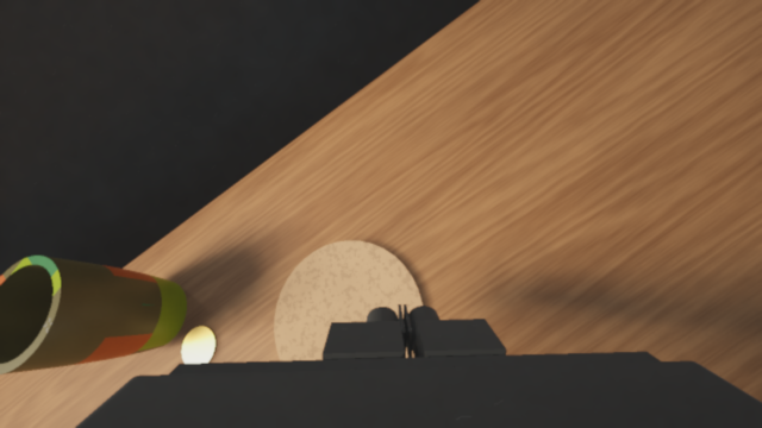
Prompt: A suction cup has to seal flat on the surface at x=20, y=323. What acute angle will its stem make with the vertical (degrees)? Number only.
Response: 90

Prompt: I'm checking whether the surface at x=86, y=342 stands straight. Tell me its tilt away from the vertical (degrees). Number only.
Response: 1

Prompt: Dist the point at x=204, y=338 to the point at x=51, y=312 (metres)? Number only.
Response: 0.079

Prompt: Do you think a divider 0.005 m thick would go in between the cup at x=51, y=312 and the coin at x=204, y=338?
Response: yep

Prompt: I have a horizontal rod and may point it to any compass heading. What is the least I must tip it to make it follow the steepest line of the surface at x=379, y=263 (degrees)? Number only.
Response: 0

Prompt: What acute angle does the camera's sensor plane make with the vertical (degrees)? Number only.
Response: 66

